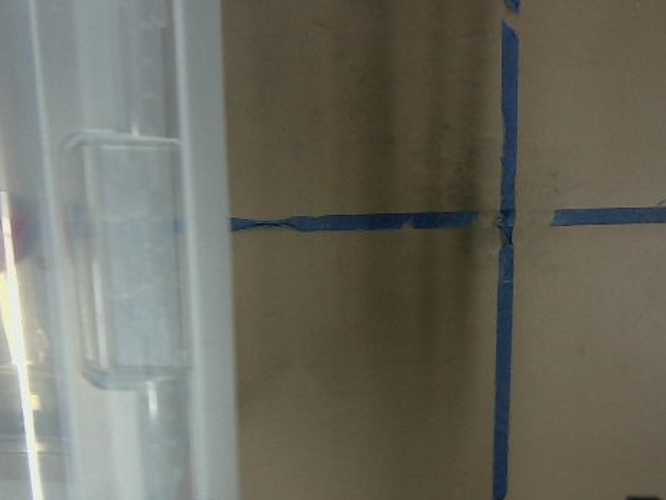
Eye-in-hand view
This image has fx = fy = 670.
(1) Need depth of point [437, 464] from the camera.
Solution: 0.438 meters
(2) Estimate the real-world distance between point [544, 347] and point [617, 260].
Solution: 0.072 meters
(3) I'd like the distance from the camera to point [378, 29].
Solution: 0.385 meters
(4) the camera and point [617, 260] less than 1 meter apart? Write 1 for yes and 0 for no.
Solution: 1
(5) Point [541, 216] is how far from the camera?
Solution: 0.404 meters
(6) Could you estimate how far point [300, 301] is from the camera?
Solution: 0.417 meters
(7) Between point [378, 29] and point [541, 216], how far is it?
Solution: 0.148 meters
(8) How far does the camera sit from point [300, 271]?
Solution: 0.413 meters
